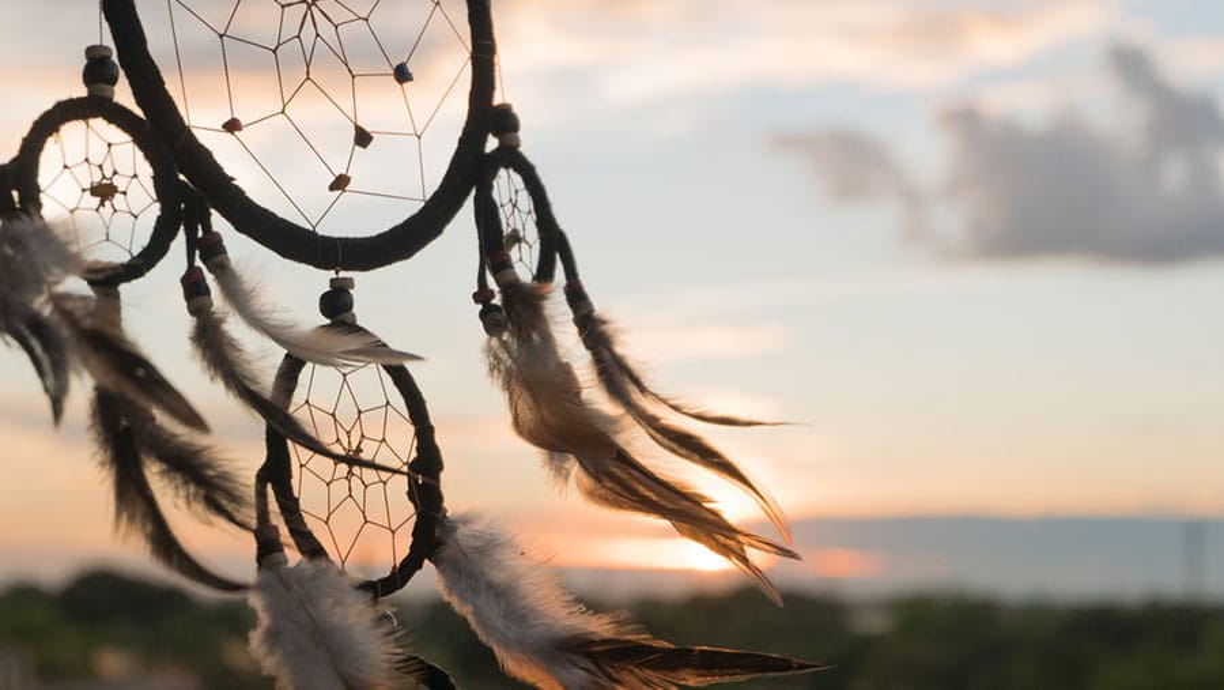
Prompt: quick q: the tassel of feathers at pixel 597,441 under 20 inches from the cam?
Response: Nope.

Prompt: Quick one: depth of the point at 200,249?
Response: 28.4 inches.

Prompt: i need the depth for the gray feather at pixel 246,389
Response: 27.4 inches.

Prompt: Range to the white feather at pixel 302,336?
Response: 28.1 inches.

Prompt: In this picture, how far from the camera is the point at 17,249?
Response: 26.6 inches.

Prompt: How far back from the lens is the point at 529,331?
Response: 29.9 inches.

